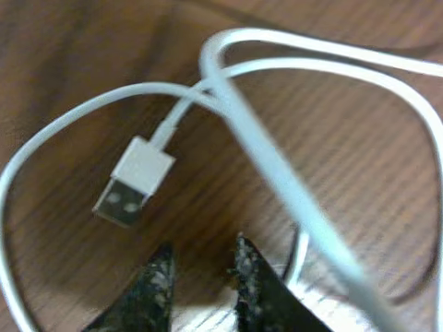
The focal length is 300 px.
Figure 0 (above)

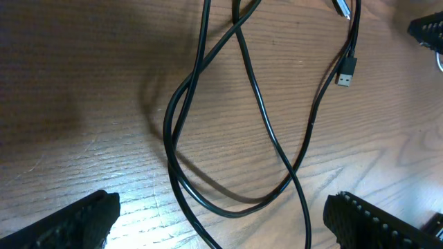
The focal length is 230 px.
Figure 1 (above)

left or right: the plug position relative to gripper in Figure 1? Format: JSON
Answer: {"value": "right"}
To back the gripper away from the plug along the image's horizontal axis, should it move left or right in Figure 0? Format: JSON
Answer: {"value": "right"}
